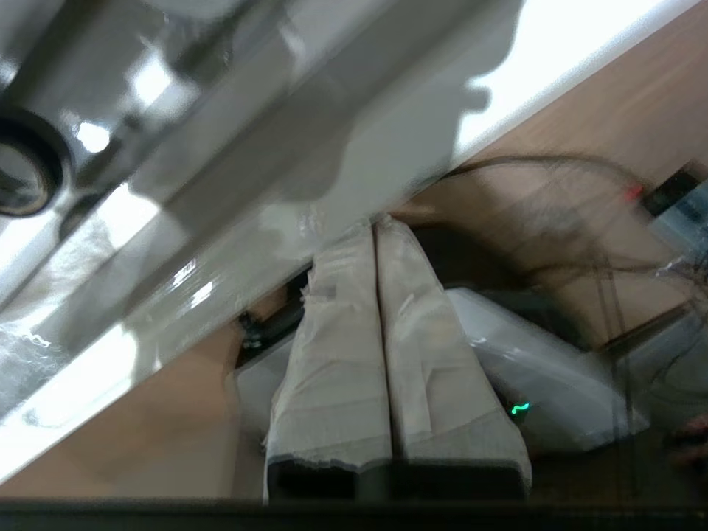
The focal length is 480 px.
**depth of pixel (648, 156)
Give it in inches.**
It's 28.9 inches away.

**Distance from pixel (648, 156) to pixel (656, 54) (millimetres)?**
About 156 millimetres apart.

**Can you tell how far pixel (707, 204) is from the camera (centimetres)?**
Roughly 79.1 centimetres from the viewpoint.

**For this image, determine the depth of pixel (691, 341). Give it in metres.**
Close to 0.928 metres.

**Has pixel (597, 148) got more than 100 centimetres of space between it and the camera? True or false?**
false

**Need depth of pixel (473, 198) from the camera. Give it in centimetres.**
Close to 80.2 centimetres.

